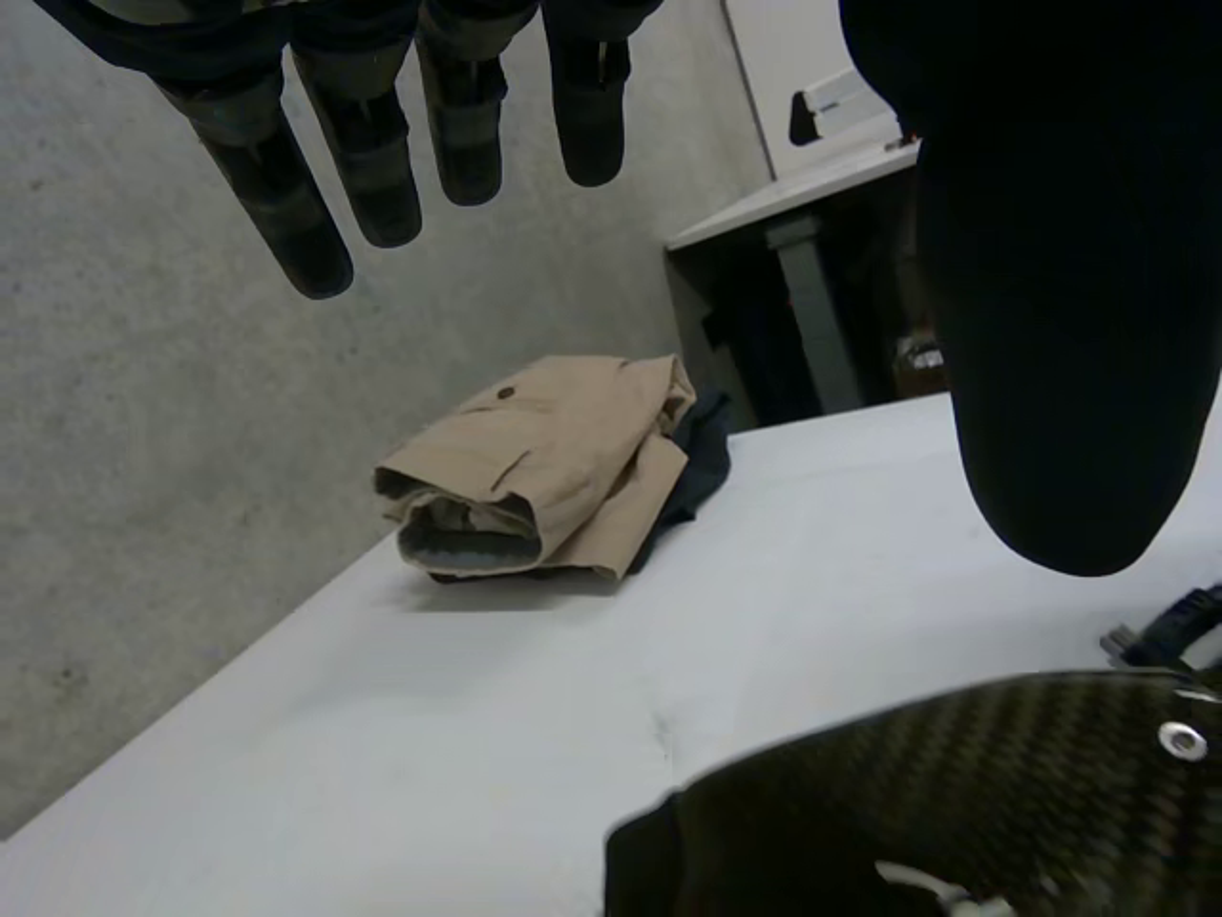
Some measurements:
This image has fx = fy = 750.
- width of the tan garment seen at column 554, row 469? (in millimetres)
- 237 millimetres
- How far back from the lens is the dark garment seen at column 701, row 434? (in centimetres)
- 65.1 centimetres
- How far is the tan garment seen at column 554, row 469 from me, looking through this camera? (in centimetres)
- 53.5 centimetres
